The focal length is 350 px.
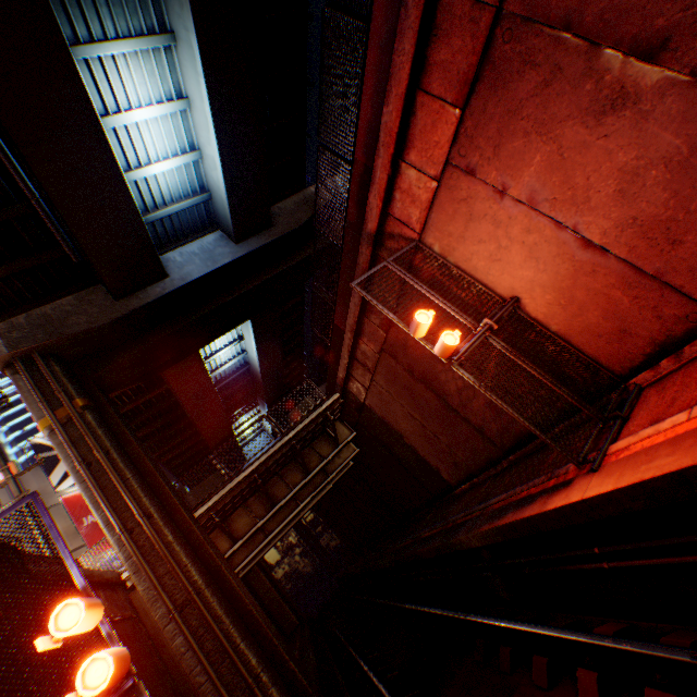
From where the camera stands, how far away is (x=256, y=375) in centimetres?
2700

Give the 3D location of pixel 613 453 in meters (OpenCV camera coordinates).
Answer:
(3.71, 1.47, 4.88)

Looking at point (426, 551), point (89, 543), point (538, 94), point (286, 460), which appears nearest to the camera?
point (538, 94)

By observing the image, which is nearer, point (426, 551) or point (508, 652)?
point (508, 652)

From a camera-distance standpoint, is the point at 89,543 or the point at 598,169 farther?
the point at 89,543

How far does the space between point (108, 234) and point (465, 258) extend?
11.6 metres

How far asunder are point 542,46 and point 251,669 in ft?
43.9

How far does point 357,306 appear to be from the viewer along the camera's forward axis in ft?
34.4

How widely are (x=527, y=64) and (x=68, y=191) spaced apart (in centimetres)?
1191

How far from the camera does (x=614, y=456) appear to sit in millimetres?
4777

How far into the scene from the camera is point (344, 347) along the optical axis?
12.6 metres

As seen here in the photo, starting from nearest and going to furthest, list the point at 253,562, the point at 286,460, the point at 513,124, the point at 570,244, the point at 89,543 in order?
the point at 513,124
the point at 570,244
the point at 286,460
the point at 253,562
the point at 89,543

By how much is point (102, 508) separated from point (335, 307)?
9265 mm

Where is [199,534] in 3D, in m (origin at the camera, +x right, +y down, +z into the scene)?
(-4.57, 5.71, 10.72)

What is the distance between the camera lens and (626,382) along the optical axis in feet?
19.7

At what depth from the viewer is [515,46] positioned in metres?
4.68

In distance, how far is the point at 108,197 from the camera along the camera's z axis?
36.1ft

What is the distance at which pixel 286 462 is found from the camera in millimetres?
15156

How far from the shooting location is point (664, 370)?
5461mm

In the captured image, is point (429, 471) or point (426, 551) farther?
point (429, 471)

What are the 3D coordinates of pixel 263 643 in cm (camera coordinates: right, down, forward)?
(-232, 800, 947)

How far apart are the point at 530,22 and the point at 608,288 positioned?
382 centimetres

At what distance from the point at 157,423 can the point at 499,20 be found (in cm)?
2545
